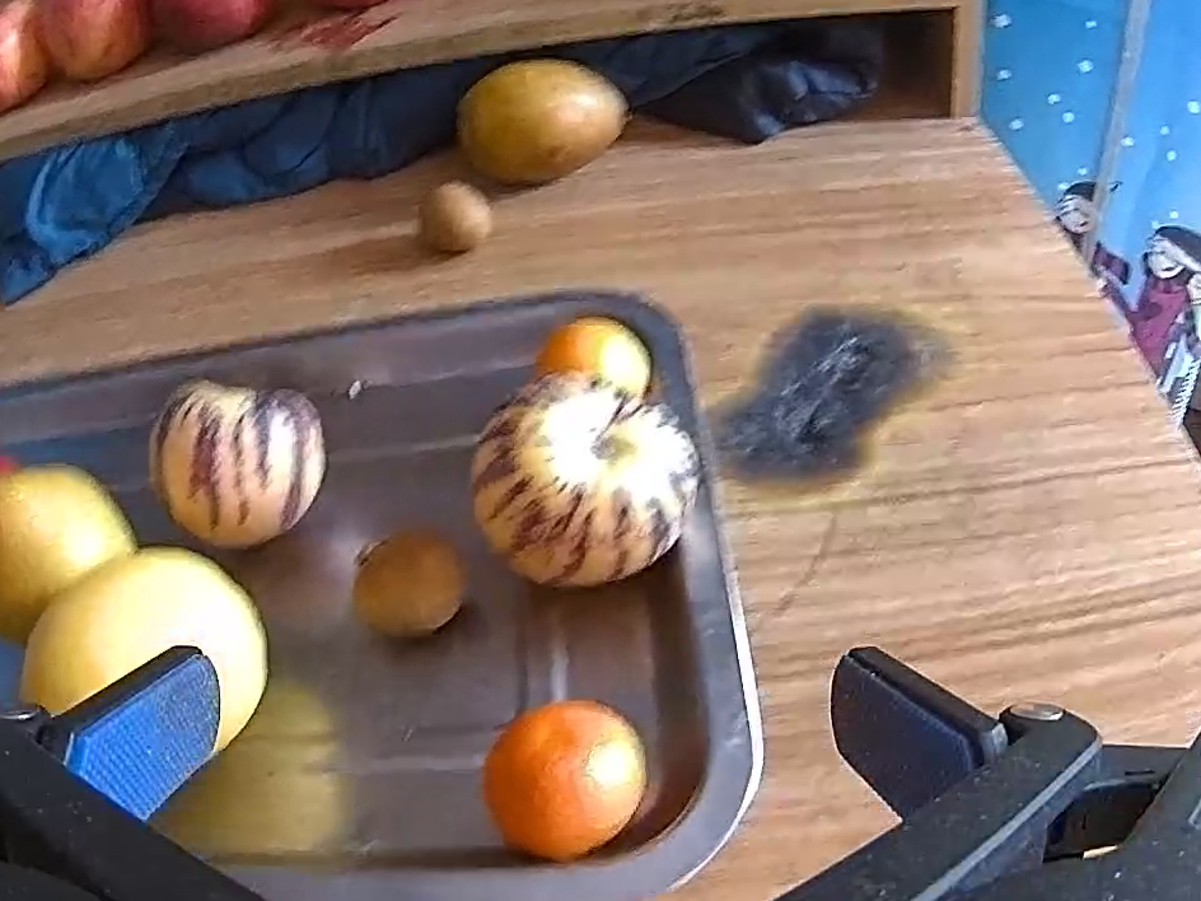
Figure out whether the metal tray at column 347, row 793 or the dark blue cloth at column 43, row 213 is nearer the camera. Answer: I'd say the metal tray.
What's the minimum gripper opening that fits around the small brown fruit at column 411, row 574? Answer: 2.9 centimetres, roughly.
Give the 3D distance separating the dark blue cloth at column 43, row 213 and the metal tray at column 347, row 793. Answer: Around 34.8 centimetres.
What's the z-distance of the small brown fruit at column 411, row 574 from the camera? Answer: Looks like 23.8 centimetres.
